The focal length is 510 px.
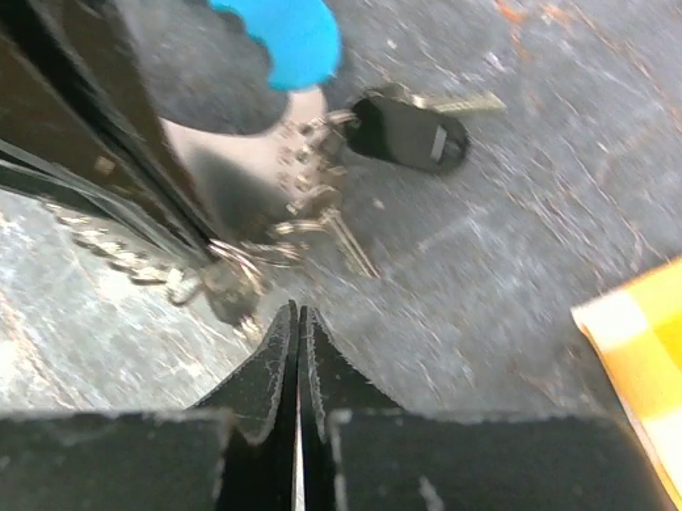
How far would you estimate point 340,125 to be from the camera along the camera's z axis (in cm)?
18.7

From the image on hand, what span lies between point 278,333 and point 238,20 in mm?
144

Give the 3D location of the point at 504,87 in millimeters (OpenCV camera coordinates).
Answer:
(61, -63, 194)

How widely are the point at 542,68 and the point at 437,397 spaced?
0.418 feet

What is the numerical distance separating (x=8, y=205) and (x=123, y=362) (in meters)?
0.085

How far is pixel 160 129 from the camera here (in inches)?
4.49

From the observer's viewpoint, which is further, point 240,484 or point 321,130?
point 321,130

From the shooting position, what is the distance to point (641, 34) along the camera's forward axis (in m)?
0.191

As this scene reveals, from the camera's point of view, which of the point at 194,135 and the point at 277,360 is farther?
the point at 194,135

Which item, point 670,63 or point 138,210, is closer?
point 138,210

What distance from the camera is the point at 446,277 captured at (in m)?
0.192

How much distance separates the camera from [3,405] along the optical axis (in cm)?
20.4

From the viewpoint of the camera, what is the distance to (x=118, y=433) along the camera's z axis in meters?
0.032

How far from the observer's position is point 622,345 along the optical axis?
174 millimetres

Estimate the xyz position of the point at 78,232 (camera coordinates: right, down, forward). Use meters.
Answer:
(-0.088, -0.008, 0.165)

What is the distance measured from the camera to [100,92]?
0.319 feet

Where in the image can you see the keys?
(336, 233)

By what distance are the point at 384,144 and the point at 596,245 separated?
0.274 ft
